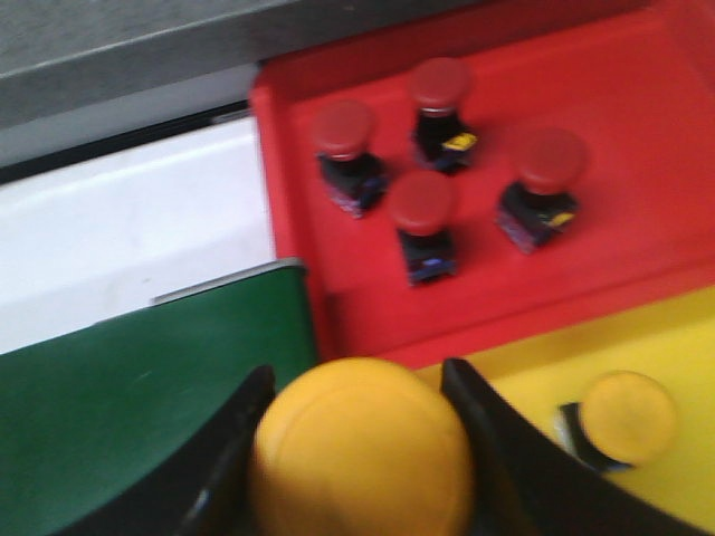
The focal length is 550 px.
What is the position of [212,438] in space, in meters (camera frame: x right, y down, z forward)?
(-0.021, 0.028, 0.084)

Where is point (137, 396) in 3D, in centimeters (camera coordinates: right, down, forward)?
(-10.4, 6.8, 26.6)

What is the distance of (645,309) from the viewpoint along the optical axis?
0.314 meters

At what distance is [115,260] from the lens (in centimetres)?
38.6

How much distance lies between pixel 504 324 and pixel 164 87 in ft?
0.921

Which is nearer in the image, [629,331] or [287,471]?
[287,471]

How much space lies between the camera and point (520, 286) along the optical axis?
33.5 cm

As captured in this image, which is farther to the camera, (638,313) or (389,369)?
(638,313)

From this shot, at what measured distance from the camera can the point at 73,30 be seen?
0.352 metres

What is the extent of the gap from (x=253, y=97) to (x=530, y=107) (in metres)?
0.198

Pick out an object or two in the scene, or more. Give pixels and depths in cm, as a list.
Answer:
- green belt (144, 414): 26.2 cm
- yellow button (360, 447): 8.3 cm
- yellow tray (659, 336): 31.1 cm
- red tray (626, 133): 37.3 cm

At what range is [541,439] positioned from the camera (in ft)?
0.267

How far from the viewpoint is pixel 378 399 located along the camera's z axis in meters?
0.086

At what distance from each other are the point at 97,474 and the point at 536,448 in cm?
23.6

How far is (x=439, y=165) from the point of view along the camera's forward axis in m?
0.363

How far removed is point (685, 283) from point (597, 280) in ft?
0.158

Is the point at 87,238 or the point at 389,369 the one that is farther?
the point at 87,238

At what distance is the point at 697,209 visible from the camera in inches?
13.45
